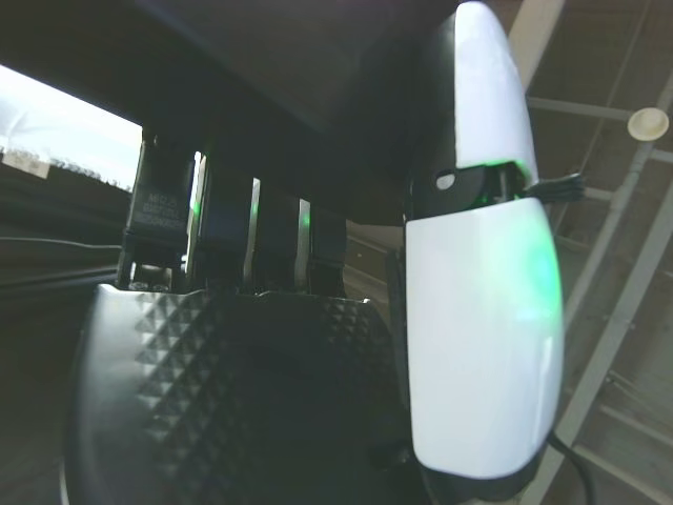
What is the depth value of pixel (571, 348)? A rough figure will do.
around 2.0 meters
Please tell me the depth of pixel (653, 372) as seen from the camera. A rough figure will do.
around 1.8 meters
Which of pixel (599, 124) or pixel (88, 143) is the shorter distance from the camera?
pixel (88, 143)
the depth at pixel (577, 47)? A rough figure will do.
around 2.1 meters
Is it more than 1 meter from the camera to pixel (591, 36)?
yes
